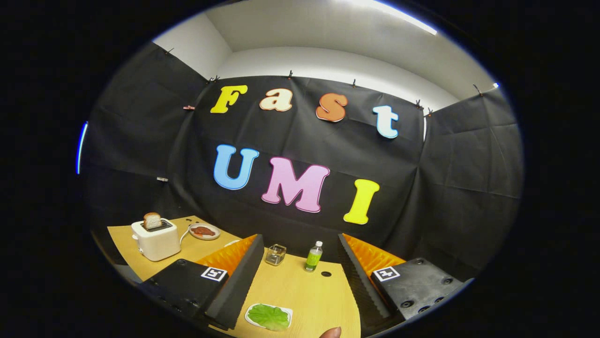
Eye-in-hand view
**Question:** closer to camera: the spot at pixel (194, 259) or the spot at pixel (389, 152)?
**Answer:** spot at pixel (194, 259)

**Question:** How far is the spot at pixel (327, 109) away from the spot at pixel (347, 130) (inches)? Number only.
**Answer:** 8

**Question:** depth of the spot at pixel (357, 161)
In inches, please. Number only.
**Answer:** 33

